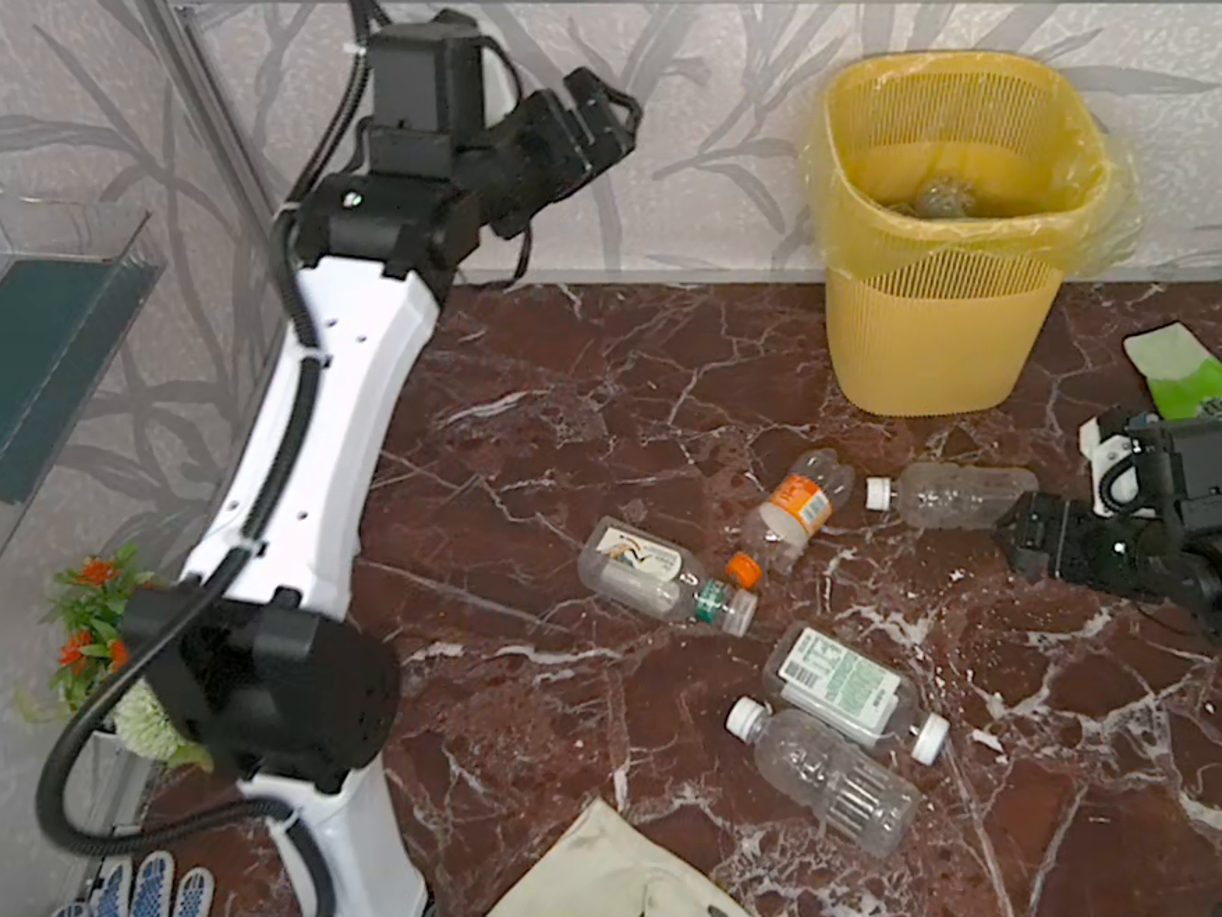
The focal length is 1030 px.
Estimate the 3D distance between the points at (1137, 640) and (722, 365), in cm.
51.2
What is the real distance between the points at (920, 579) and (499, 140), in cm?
57.8
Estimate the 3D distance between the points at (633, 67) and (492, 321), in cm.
34.3
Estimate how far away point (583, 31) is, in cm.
103.6
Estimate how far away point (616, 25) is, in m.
1.033
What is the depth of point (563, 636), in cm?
95.1
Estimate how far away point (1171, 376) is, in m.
1.142
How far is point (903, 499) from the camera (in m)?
0.997
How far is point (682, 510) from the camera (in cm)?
103.6
